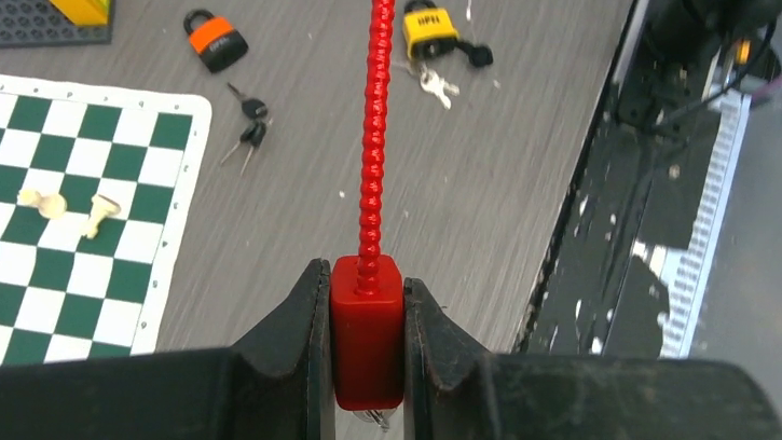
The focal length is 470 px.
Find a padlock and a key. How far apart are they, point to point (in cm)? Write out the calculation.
Padlock: at (215, 38), depth ≈ 45.1 cm
Key: at (252, 106), depth ≈ 44.7 cm
Gap in the image plane ≈ 7.7 cm
Depth gap = 45.1 − 44.7 = 0.4 cm
Distance = √(gap in the image plane² + depth gap²) = √(7.7² + 0.4²) = 7.7 cm
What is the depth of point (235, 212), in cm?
43.2
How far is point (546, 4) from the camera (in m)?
0.48
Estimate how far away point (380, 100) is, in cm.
10.7
